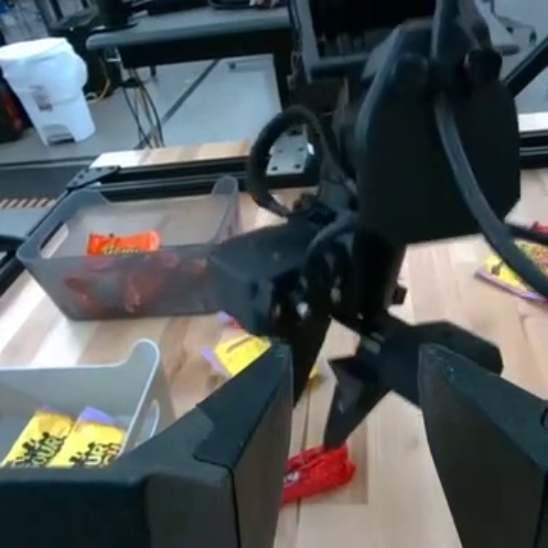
Along the approach axis only, how far from the fingertips to the yellow packet at <38, 443>, in inches? Just the number.
=> 7.2
Tell me the sideways distance I'd have to cover to line up with the yellow packet at <38, 443>. I need it in inches. Just the number. Positive means right.
=> -7.9
Up or down relative to the camera picture to get the arm pointing at the yellow packet at <38, 443>?
=> down
